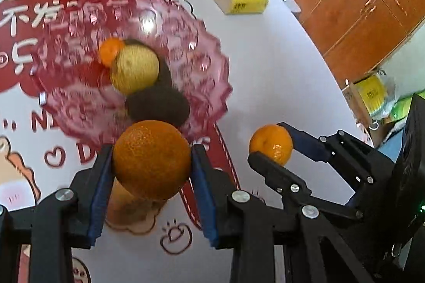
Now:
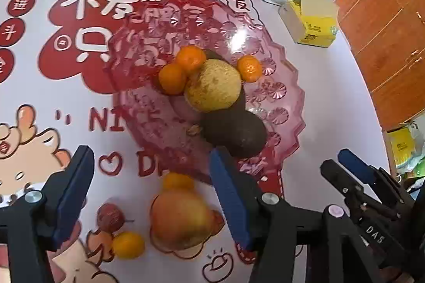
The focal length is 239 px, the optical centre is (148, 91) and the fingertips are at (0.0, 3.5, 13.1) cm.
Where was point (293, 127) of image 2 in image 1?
[220, 93]
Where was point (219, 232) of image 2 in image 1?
[166, 202]
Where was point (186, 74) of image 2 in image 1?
[108, 64]
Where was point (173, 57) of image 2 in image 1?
[97, 52]
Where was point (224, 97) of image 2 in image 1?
[141, 77]
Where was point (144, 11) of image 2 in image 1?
[68, 16]
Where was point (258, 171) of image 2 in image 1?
[191, 139]
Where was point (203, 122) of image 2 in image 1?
[127, 104]
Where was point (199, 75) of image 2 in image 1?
[116, 62]
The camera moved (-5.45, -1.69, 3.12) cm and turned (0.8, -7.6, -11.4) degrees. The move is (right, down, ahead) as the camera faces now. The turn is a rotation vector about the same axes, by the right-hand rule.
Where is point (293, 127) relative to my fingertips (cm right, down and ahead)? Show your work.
Same point in image 1: (220, 93)
Lens distortion: too large to triangulate
Estimated depth ≈ 27.0 cm
Right of the camera ≈ 19.1 cm
Down from the camera ≈ 4.8 cm
Offset = (right, down, depth) − fingertips = (19.1, 4.8, 27.0) − (0.0, 3.5, 13.1) = (19.1, 1.3, 13.9) cm
Is that point where the fingertips would close? no
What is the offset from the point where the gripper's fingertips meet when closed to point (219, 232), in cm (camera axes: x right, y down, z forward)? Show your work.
Same point in image 1: (166, 202)
Lens distortion: too large to triangulate
Estimated depth ≈ 25.3 cm
Right of the camera ≈ 8.8 cm
Down from the camera ≈ 17.7 cm
Offset = (right, down, depth) − fingertips = (8.8, 17.7, 25.3) − (0.0, 3.5, 13.1) = (8.8, 14.2, 12.2) cm
Is that point where the fingertips would close? no
